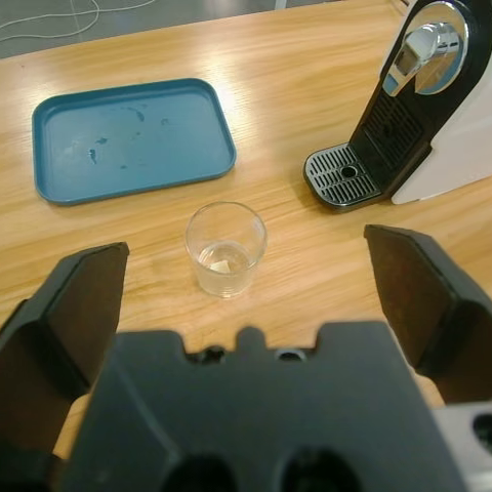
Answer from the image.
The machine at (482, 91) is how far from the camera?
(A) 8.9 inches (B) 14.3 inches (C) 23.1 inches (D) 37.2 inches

(A)

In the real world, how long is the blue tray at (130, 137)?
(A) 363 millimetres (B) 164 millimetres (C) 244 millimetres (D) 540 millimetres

(C)

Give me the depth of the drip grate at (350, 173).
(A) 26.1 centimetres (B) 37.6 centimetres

(B)

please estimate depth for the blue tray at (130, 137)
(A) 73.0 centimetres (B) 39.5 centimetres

(B)

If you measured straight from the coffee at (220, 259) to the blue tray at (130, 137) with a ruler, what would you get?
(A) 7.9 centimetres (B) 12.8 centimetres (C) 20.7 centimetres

(C)

